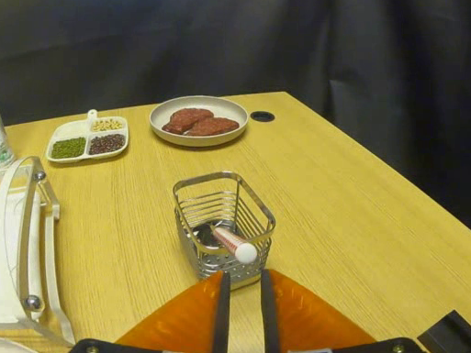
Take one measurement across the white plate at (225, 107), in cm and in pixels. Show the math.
True size ≈ 19.2 cm
Opposite edges: (150, 121), (247, 121)
Apparent size = 247 - 150 = 97 px
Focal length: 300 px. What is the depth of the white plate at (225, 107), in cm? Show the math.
Distance = focal length * true size / apparent size = 300 * 19.2 / 97 = 59.4 cm
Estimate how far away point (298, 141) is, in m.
0.536
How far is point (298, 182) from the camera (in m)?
0.428
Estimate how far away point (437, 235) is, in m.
0.319
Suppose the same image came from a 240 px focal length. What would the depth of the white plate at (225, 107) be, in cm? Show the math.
Distance = focal length * true size / apparent size = 240 * 19.2 / 97 = 47.5 cm
